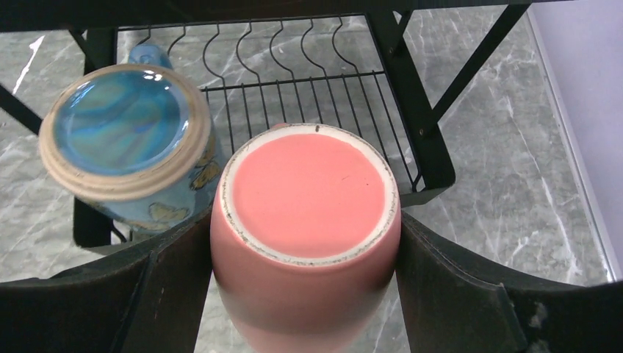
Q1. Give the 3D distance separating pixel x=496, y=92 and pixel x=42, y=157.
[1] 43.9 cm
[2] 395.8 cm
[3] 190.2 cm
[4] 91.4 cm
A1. 1

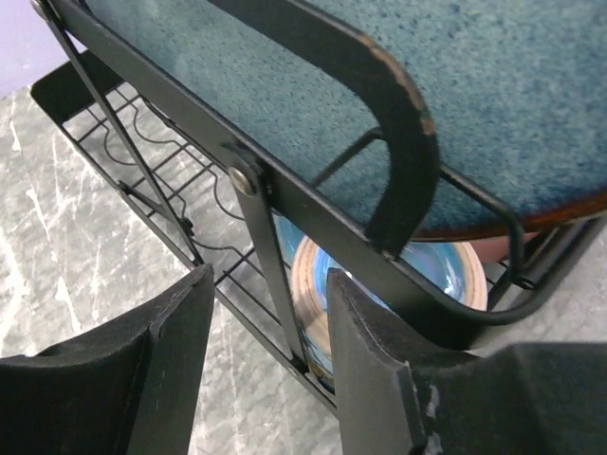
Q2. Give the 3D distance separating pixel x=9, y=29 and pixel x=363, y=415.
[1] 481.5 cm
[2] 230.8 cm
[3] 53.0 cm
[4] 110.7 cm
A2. 3

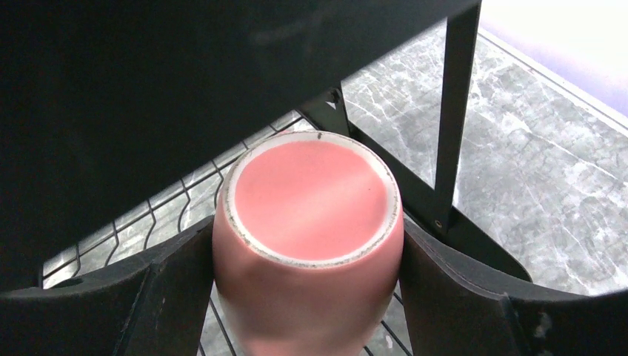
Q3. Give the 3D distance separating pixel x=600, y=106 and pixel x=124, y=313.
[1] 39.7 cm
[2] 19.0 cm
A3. 1

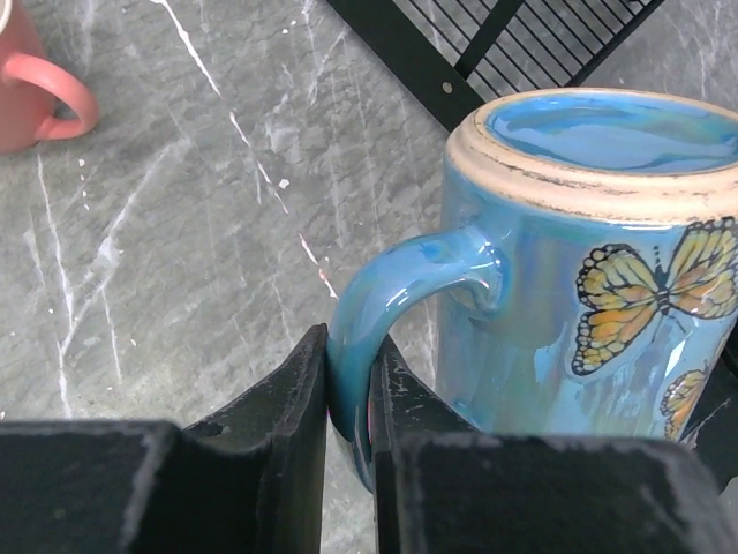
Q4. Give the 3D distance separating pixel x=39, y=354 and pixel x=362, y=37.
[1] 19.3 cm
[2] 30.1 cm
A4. 2

